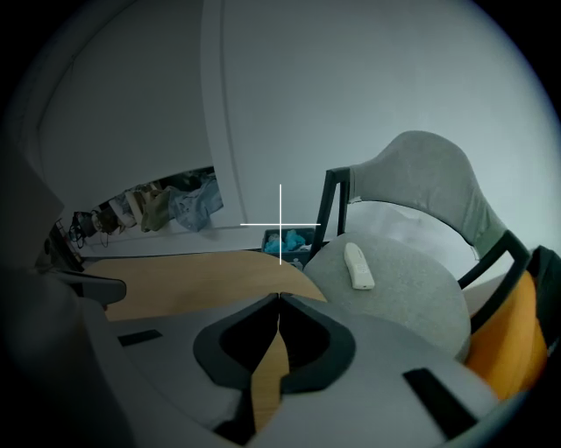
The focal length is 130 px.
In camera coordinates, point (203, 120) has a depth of 58.8 centimetres.
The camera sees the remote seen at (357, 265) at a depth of 24.7 centimetres.
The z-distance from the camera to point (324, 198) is 30.2 centimetres.
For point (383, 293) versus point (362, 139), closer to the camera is point (383, 293).
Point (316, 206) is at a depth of 73.9 centimetres.
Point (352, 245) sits 30.3 centimetres from the camera.
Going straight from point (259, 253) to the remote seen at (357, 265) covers 22.2 centimetres.
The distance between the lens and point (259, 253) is 32.2 centimetres.
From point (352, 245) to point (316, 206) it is 46.4 centimetres.
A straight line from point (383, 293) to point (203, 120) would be 105.8 centimetres long.
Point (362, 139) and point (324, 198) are 55.6 centimetres apart.
